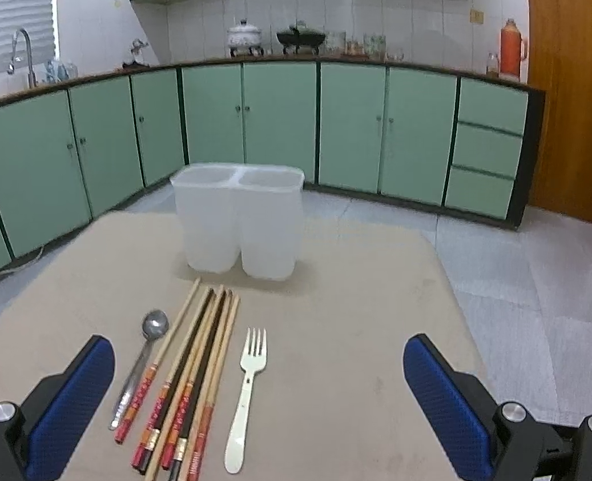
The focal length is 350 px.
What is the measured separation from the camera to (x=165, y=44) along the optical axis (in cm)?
240.5

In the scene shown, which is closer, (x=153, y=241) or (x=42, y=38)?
(x=153, y=241)

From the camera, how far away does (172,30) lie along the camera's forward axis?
2386mm

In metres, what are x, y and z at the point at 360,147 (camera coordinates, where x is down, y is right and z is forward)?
(-0.495, 0.350, 1.806)

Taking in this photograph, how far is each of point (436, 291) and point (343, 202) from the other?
1.534m

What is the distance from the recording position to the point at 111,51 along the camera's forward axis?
1942 millimetres

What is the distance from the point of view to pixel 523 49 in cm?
140.6

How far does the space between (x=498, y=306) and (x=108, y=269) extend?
1.262 meters

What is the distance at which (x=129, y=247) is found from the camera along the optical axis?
1.579ft

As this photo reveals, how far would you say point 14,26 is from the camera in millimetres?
1209

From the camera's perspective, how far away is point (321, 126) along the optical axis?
1.831 m

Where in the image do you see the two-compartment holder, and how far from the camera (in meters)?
(238, 220), 0.396 meters

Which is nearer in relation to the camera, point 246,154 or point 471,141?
point 471,141

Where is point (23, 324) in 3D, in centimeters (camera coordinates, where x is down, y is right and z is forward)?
(10.2, -32.3, 31.7)

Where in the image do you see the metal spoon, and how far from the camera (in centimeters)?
(143, 360), 30.1 centimeters

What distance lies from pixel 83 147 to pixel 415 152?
1.666m

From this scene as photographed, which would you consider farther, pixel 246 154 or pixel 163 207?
pixel 246 154

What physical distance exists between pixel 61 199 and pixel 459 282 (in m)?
1.795

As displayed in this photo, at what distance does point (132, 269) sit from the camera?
43.4cm
